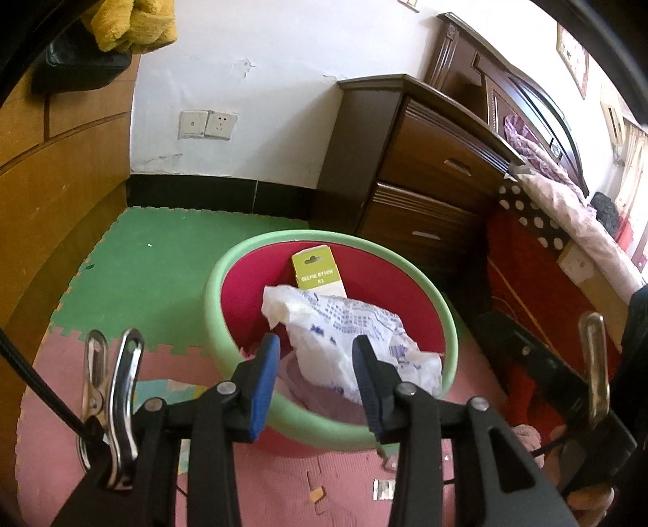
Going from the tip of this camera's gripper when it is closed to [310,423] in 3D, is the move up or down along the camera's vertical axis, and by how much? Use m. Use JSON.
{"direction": "down", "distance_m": 0.051}

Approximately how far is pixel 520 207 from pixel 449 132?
0.296 m

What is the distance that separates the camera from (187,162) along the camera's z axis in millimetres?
672

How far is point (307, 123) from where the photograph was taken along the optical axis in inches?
26.71

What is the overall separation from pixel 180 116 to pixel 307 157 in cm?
44.4

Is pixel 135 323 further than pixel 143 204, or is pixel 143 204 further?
pixel 143 204

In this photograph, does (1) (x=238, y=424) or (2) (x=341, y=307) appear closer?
(1) (x=238, y=424)

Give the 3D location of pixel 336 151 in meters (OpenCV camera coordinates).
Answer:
(0.067, -0.367, 0.659)

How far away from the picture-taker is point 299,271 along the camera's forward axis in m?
0.297

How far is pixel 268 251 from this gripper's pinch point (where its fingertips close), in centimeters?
16.8

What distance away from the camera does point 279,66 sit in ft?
1.759

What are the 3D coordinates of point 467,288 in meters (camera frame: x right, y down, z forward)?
(0.478, 0.034, 0.660)

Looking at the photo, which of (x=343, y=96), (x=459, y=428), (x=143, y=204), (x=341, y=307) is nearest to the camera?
(x=459, y=428)

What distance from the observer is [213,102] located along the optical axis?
1.867ft

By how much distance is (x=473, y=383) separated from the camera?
494mm

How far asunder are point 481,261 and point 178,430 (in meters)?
0.771

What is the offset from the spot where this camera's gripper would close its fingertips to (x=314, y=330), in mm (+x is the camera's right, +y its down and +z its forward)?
(1, 0, 28)

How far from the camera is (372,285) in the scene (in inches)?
12.99

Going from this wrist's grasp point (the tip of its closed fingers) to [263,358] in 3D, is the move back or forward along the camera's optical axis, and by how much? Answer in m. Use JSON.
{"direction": "back", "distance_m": 0.034}

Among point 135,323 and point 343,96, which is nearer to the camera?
point 135,323

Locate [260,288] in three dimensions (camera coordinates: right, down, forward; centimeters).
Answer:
(-6.5, 1.4, 29.7)

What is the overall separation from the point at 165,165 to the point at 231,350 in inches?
31.28

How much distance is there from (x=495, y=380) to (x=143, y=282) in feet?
3.095

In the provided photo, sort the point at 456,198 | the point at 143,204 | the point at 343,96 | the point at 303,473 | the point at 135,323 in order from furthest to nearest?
the point at 143,204
the point at 343,96
the point at 456,198
the point at 135,323
the point at 303,473

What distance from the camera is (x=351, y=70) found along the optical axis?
0.572m

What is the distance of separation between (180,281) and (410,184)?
562 millimetres

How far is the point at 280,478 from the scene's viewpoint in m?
0.274
